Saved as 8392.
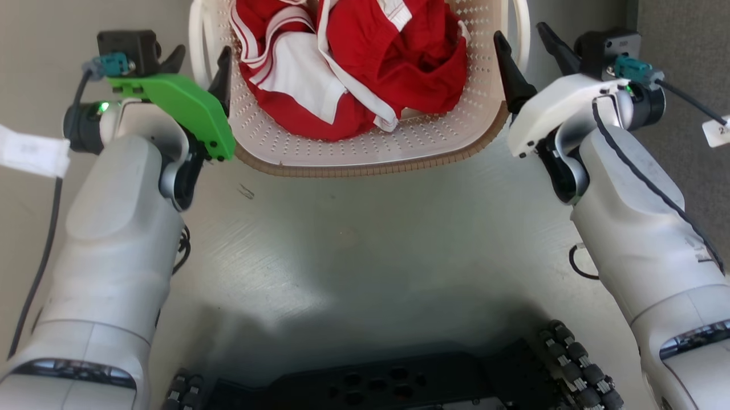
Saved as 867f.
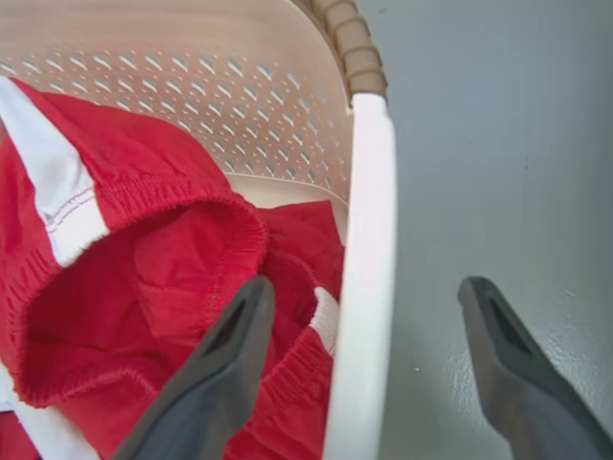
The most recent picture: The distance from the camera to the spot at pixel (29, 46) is 0.191 m.
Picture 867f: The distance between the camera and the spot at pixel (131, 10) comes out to 0.168 m.
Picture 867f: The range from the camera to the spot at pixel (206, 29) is 0.168 m.
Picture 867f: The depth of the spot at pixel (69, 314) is 0.166 m.
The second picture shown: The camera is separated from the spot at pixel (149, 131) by 0.171 m.
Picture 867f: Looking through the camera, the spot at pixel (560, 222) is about 0.199 m away.
